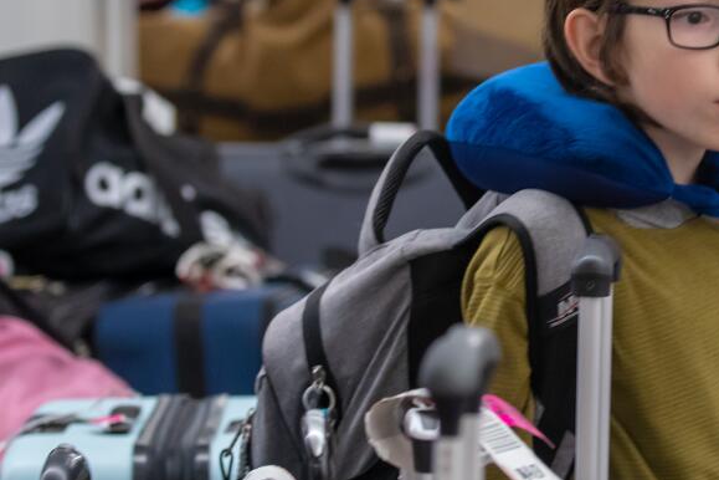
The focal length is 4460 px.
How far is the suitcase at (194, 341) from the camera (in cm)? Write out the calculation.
Edge pixels: (99, 309), (293, 302)
Real size ≈ 33.5 cm
Size in pixels = √((293 − 99)² + (309 − 302)²) = 194 px
Depth = focal length × real size / size in pixels = 4460 × 33.5 / 194 = 770.2 cm
